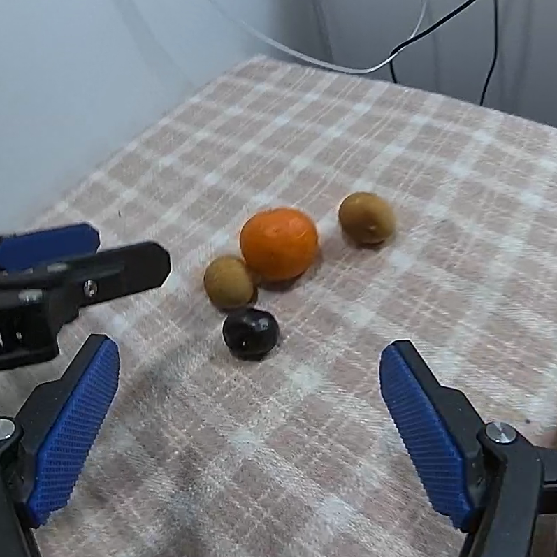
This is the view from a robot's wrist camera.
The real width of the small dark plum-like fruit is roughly 26 millimetres.
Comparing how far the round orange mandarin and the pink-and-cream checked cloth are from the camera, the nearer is the pink-and-cream checked cloth.
